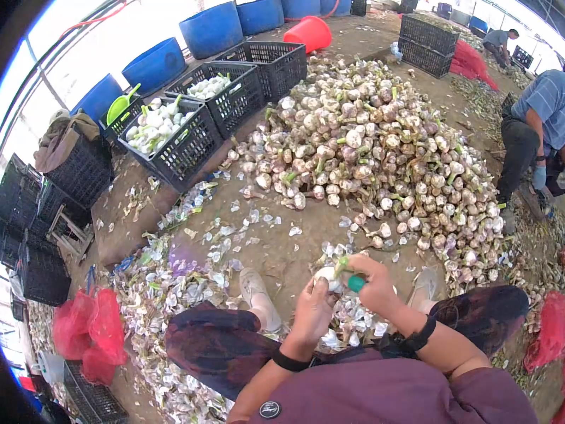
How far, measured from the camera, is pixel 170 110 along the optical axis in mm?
795

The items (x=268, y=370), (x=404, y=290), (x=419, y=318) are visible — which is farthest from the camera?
(x=404, y=290)

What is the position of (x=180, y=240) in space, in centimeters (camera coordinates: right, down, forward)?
(-45.5, 12.2, 88.4)

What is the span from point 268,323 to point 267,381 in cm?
33.6

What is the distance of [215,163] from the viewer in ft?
3.280

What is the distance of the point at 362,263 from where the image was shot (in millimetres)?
316

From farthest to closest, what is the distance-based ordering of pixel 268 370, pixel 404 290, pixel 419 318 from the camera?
1. pixel 404 290
2. pixel 268 370
3. pixel 419 318

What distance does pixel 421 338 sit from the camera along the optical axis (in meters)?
0.250

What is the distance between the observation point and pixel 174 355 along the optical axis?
0.879 ft

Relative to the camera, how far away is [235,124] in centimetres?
91.1

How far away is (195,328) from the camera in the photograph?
30.6cm

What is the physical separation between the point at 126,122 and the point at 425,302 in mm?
1755

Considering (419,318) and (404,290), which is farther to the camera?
(404,290)

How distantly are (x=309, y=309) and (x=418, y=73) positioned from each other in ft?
6.184

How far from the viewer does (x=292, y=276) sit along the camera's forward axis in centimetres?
73.9

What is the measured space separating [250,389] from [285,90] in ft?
3.801

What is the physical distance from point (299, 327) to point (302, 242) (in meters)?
0.476

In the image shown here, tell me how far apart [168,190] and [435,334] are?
1040 mm

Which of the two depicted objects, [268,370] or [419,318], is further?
[268,370]

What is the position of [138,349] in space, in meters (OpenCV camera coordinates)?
(-0.603, 0.535, 0.597)

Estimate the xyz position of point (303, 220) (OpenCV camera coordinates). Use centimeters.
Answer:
(8.1, 3.2, 82.3)

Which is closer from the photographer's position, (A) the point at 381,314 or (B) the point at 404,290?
(A) the point at 381,314

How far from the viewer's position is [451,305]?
1.353ft
